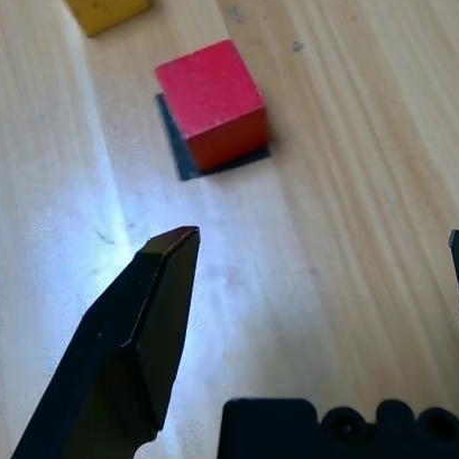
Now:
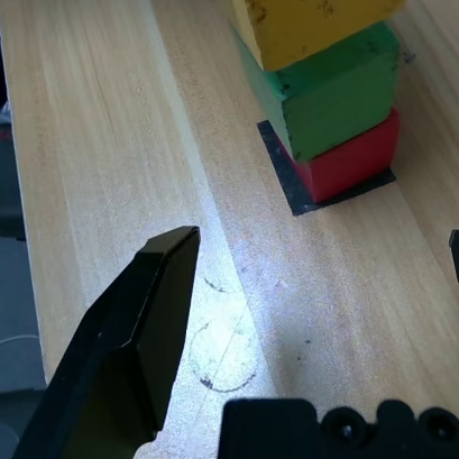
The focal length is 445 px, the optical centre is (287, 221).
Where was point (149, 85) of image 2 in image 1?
[56, 47]
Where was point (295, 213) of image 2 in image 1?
[181, 179]
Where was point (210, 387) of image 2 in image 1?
hidden
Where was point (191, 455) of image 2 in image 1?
hidden
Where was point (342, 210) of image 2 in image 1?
[222, 179]
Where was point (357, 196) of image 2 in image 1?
[236, 168]
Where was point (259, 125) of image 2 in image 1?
[157, 96]
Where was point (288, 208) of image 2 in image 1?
[176, 174]
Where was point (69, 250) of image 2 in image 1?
out of view
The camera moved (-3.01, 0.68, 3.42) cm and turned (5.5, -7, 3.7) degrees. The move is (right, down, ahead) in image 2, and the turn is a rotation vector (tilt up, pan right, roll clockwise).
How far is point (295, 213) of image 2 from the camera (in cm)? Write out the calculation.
Same point in image 1: (181, 179)
Lens distortion: small
Without the rotation = (181, 179) rotated by (-5.5, 7, -3.7) degrees = (236, 227)
Disparity in x = 236 − 295 = -59 px
Pixels from centre = 236 − 287 = -51 px
Depth = (focal length × move right − pixels from centre × move ahead) / disparity = (445 × (-3.01) − (-51) × 3.42) / (-59) = (-1339.45 − (-174.42)) / (-59) = -1165.03 / (-59) = 19.7 cm
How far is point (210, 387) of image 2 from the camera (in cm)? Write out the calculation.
Same point in image 1: hidden, so can't triangulate
Depth ≈ 17.5 cm
